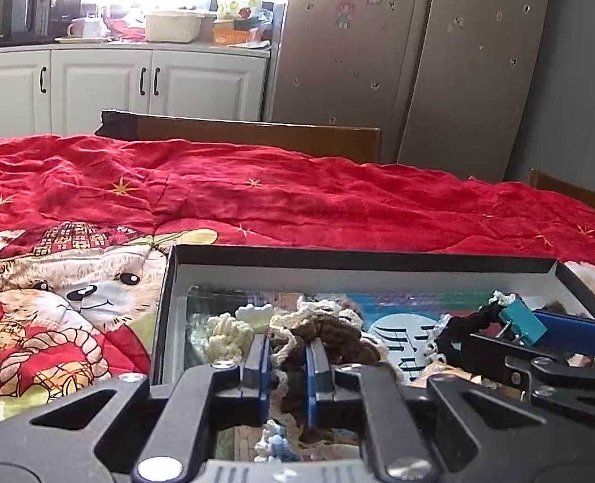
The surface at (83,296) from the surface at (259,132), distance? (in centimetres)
46.8 centimetres

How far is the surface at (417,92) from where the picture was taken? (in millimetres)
1309 millimetres

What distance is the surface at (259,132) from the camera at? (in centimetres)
66.3 centimetres

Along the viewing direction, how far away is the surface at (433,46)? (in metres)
1.234 metres

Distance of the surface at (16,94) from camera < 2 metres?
yes

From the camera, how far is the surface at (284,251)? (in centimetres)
27.2 centimetres

